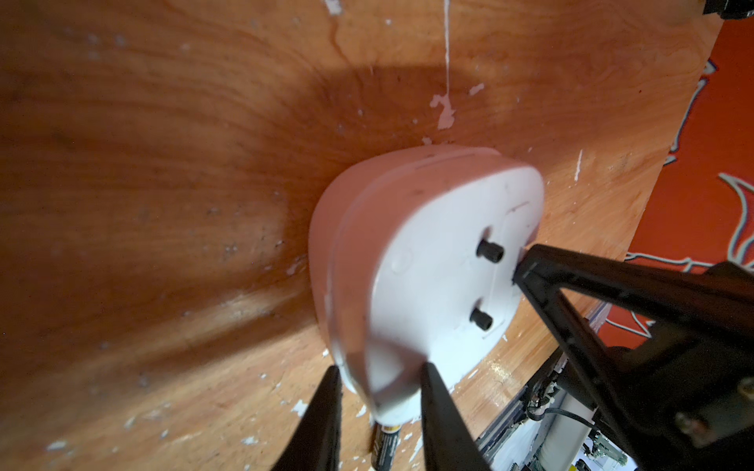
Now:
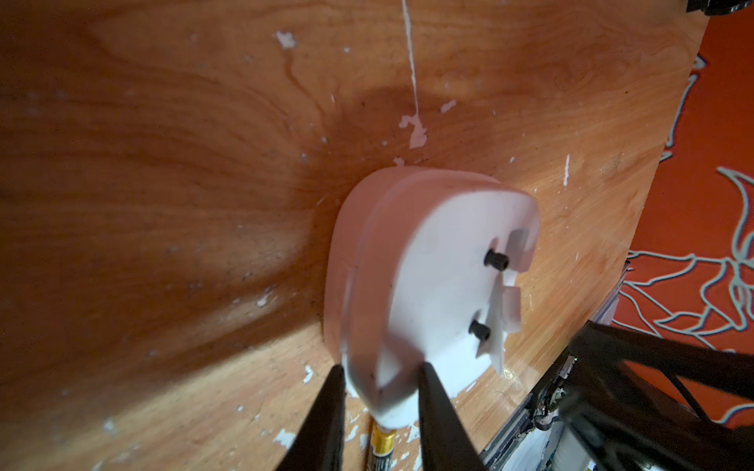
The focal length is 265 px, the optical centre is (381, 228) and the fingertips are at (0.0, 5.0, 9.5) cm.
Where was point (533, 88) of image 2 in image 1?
[555, 78]
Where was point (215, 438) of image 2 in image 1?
[238, 403]
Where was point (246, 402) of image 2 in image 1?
[269, 370]
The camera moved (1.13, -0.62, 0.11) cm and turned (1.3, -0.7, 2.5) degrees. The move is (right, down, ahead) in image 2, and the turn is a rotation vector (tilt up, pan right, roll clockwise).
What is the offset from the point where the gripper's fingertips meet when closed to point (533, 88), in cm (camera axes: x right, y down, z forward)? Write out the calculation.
In image 1: (555, 78)
Lens distortion: small
With the camera's turn undone = (555, 78) rotated by (-1.3, 0.7, -2.5) degrees = (551, 77)
Parallax in x = 551 - 533 = 18 px
Pixels from centre = 551 - 381 = 170 px
Depth = (focal length · move right - pixels from centre · move ahead) / parallax = (265 · 1.13 - 170 · 0.11) / 18 = (299.45 - 18.7) / 18 = 280.75 / 18 = 15.6 cm
Right of the camera ≈ 8.9 cm
Down from the camera ≈ -7.7 cm
Offset = (right, down, depth) - fingertips = (8.9, -7.7, 15.6) - (0.0, 5.0, 9.5) = (8.9, -12.7, 6.1) cm
Is that point where the fingertips would close? no
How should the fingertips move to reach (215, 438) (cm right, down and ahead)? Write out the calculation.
In image 1: (238, 403)
Lens distortion: small
With the camera's turn undone = (238, 403) rotated by (-1.3, 0.7, -2.5) degrees = (248, 417)
Parallax in x = 248 - 215 = 33 px
Pixels from centre = 248 - 381 = -133 px
Depth = (focal length · move right - pixels from centre · move ahead) / parallax = (265 · 1.13 - (-133) · 0.11) / 33 = (299.45 - (-14.63)) / 33 = 314.08 / 33 = 9.5 cm
Right of the camera ≈ -6.0 cm
Down from the camera ≈ 7.1 cm
Offset = (right, down, depth) - fingertips = (-6.0, 7.1, 9.5) - (0.0, 5.0, 9.5) = (-6.0, 2.1, 0.0) cm
Is that point where the fingertips would close? no
